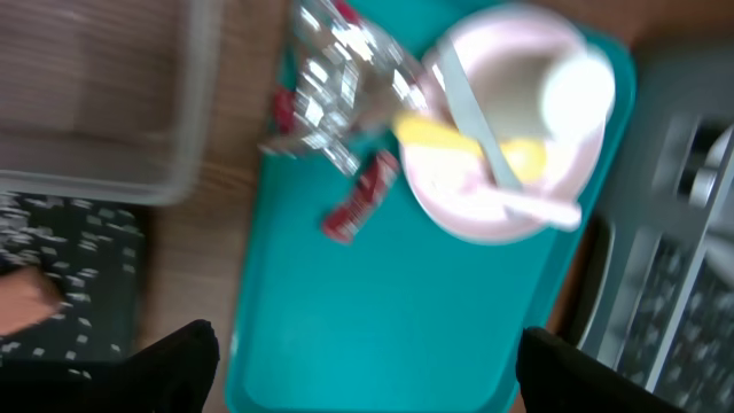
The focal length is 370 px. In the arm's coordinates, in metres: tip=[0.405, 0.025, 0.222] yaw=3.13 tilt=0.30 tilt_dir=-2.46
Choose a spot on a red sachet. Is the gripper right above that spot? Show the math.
Red sachet: at (361, 201)
Spot straight below the gripper: (303, 179)
Offset right in the picture ≈ 0.044 m
Offset up in the picture ≈ -0.016 m
Picture right, in the arm's axes = (cos(yaw), sin(yaw)) = (cos(3.13), sin(3.13)) = (-1.000, 0.012)
Picture up, in the arm's axes = (-sin(yaw), cos(yaw)) = (-0.012, -1.000)
Move = offset right × picture right + offset up × picture up = 0.044 × (-1.000, 0.012) + (-0.016) × (-0.012, -1.000) = (-0.044, 0.017) m
Goal = tip + move = (0.405, 0.025) + (-0.044, 0.017) = (0.361, 0.042) m
Distance to move = √((-0.044)² + 0.017²) = 0.047 m
Lined up (within 0.02 m)? 0.047 ≥ 0.02, so no
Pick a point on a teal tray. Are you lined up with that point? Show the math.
Teal tray: at (390, 299)
Spot straight below the gripper: (303, 179)
Offset right in the picture ≈ 0.076 m
Offset up in the picture ≈ -0.119 m
Picture right, in the arm's axes = (cos(yaw), sin(yaw)) = (cos(3.13), sin(3.13)) = (-1.000, 0.012)
Picture up, in the arm's axes = (-sin(yaw), cos(yaw)) = (-0.012, -1.000)
Move = offset right × picture right + offset up × picture up = 0.076 × (-1.000, 0.012) + (-0.119) × (-0.012, -1.000) = (-0.075, 0.120) m
Goal = tip + move = (0.405, 0.025) + (-0.075, 0.120) = (0.330, 0.145) m
Distance to move = √((-0.075)² + 0.120²) = 0.142 m
Lined up (within 0.02 m)? 0.142 ≥ 0.02, so no
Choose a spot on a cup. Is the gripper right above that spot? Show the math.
Cup: at (574, 85)
Spot straight below the gripper: (303, 179)
Offset right in the picture ≈ 0.163 m
Offset up in the picture ≈ 0.071 m
Picture right, in the arm's axes = (cos(yaw), sin(yaw)) = (cos(3.13), sin(3.13)) = (-1.000, 0.012)
Picture up, in the arm's axes = (-sin(yaw), cos(yaw)) = (-0.012, -1.000)
Move = offset right × picture right + offset up × picture up = 0.163 × (-1.000, 0.012) + 0.071 × (-0.012, -1.000) = (-0.164, -0.069) m
Goal = tip + move = (0.405, 0.025) + (-0.164, -0.069) = (0.241, -0.044) m
Distance to move = √((-0.164)² + (-0.069)²) = 0.178 m
Lined up (within 0.02 m)? 0.178 ≥ 0.02, so no
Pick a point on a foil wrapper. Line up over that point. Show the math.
Foil wrapper: at (333, 79)
Spot straight below the gripper: (303, 179)
Offset right in the picture ≈ 0.019 m
Offset up in the picture ≈ 0.074 m
Picture right, in the arm's axes = (cos(yaw), sin(yaw)) = (cos(3.13), sin(3.13)) = (-1.000, 0.012)
Picture up, in the arm's axes = (-sin(yaw), cos(yaw)) = (-0.012, -1.000)
Move = offset right × picture right + offset up × picture up = 0.019 × (-1.000, 0.012) + 0.074 × (-0.012, -1.000) = (-0.020, -0.074) m
Goal = tip + move = (0.405, 0.025) + (-0.020, -0.074) = (0.385, -0.049) m
Distance to move = √((-0.020)² + (-0.074)²) = 0.077 m
Lined up before the move (within 0.02 m)? 0.077 ≥ 0.02, so no
